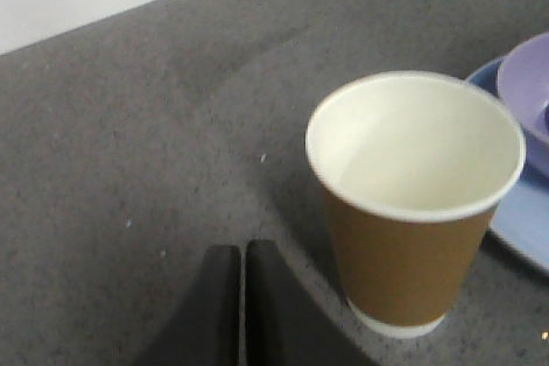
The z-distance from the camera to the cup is 294 mm.
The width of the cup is 81 mm.
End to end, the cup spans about 118 mm.
